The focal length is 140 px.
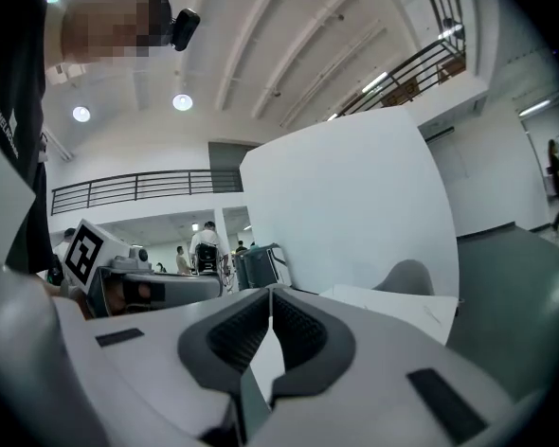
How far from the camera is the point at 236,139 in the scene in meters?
4.476

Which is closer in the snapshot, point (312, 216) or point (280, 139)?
point (312, 216)

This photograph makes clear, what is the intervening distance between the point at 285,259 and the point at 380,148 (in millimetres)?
2302

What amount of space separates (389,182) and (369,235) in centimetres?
58.1

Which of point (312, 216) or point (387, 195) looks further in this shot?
point (312, 216)

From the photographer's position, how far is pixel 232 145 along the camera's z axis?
4.663m

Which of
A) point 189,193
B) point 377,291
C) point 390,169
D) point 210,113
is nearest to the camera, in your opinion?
point 377,291

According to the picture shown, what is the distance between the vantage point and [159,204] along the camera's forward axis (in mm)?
2895

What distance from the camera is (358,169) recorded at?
1397 mm

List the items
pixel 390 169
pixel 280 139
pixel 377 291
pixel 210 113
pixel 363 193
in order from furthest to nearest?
pixel 210 113
pixel 280 139
pixel 363 193
pixel 390 169
pixel 377 291

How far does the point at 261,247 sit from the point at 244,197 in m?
2.021

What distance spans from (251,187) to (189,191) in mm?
1740

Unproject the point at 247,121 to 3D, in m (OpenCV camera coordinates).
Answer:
(-1.213, -3.999, 4.818)

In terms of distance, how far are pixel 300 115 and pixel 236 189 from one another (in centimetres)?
420.3

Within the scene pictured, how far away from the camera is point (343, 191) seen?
5.256 ft

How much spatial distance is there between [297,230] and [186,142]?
14.423 feet

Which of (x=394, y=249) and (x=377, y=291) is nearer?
(x=377, y=291)

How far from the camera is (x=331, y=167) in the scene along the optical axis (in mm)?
1679

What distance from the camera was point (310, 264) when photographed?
7.264 feet

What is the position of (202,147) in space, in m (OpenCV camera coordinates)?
(-2.460, -2.448, 3.900)

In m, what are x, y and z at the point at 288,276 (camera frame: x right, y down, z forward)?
(0.166, 0.944, 2.495)

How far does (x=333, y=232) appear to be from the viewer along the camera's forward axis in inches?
70.59

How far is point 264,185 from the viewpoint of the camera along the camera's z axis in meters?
3.015
